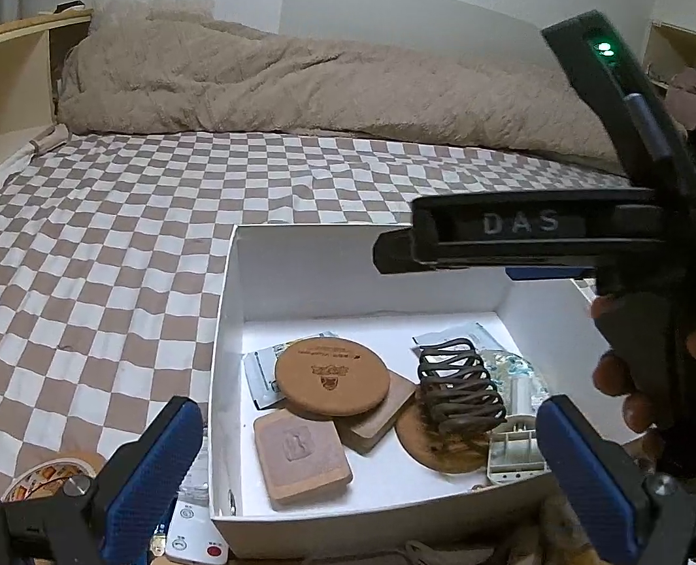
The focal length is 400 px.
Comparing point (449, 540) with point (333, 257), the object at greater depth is point (333, 257).
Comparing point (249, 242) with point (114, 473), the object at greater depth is point (249, 242).
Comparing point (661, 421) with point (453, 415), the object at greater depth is point (453, 415).
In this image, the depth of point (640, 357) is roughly 11 centimeters.
